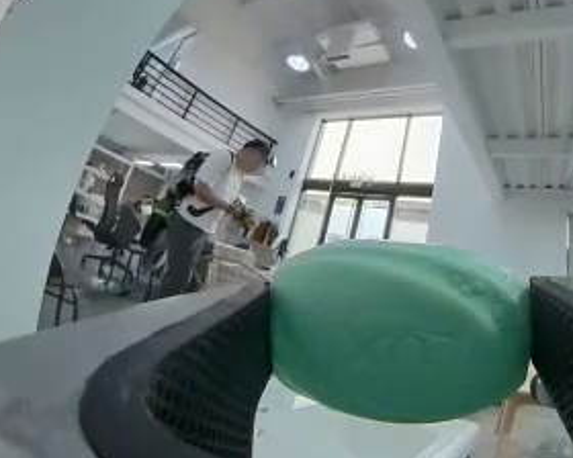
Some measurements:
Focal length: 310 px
Say the depth of the point at (310, 111).
Options: 35.7 feet | 22.9 feet
Answer: 22.9 feet
Depth estimate for the point at (563, 107), please.
Options: 6.0 feet | 2.9 feet | 12.8 feet
Answer: 6.0 feet
Compute the depth of the point at (377, 27) in camera coordinates.
Options: 6.5 feet | 22.9 feet | 9.9 feet | 15.1 feet
Answer: 15.1 feet
I need to know if the point at (279, 250) is closer than 40 feet to the camera.
Options: Yes | No
Answer: Yes
How far is the point at (432, 131) from where the picture was taken?
Options: 11.5 feet | 17.4 feet | 26.2 feet
Answer: 17.4 feet
Range to the point at (121, 62)?
Options: 1.5 feet | 2.3 feet
Answer: 1.5 feet
